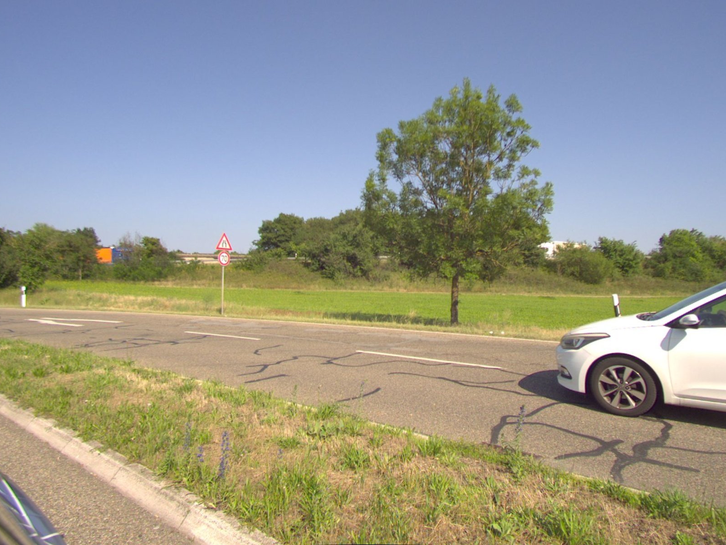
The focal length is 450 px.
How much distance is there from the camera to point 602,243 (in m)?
66.6

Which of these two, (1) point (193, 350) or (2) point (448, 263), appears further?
(2) point (448, 263)

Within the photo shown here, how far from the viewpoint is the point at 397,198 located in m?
14.4

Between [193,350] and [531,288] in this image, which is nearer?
[193,350]

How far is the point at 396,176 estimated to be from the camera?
15393mm

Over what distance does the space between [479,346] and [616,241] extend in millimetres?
66442

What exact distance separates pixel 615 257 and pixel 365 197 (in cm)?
6283

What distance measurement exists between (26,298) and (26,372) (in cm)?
3076

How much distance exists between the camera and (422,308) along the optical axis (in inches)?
1093

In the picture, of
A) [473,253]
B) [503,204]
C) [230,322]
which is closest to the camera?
[503,204]

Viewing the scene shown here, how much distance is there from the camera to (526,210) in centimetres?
1293

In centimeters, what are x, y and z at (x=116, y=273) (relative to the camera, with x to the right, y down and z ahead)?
(-3445, 16, 6415)

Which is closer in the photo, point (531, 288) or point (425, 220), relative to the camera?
point (425, 220)

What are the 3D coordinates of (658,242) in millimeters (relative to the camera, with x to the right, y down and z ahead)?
(47942, -4755, 72409)

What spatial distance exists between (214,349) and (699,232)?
83.7 m

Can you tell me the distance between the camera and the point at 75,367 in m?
6.75

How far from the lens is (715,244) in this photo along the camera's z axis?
2730 inches

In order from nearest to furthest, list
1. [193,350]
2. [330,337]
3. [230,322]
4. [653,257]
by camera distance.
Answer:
[193,350], [330,337], [230,322], [653,257]

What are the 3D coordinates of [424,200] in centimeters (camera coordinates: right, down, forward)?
(204, -231, 1503)

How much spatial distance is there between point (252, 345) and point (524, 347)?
5.71 meters

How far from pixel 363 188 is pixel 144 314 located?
1184cm

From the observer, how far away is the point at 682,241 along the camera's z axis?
2719 inches

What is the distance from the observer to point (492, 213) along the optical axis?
1292 cm
